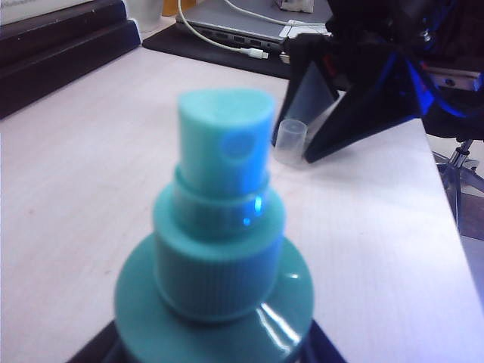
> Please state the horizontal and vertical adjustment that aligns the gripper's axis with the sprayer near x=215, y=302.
Right 0.3 cm / up 2.6 cm.
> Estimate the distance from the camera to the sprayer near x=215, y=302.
6.7 cm.
